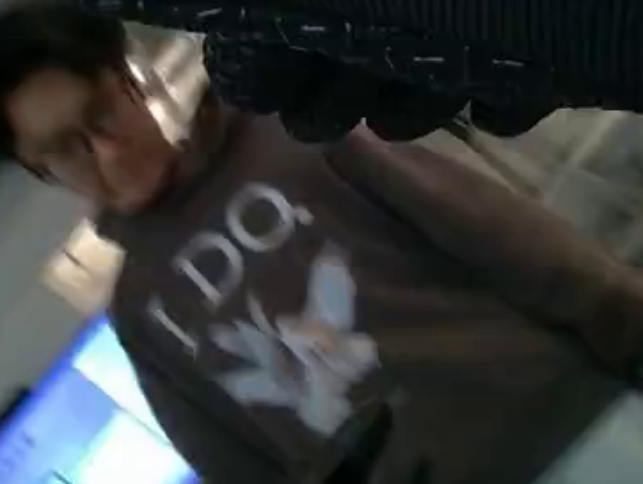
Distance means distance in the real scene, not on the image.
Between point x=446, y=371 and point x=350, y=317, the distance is 9.5 cm.
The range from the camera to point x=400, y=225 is 65.9 cm.
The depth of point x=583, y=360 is 61.8 cm.
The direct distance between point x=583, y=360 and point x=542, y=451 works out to 8.4 cm.
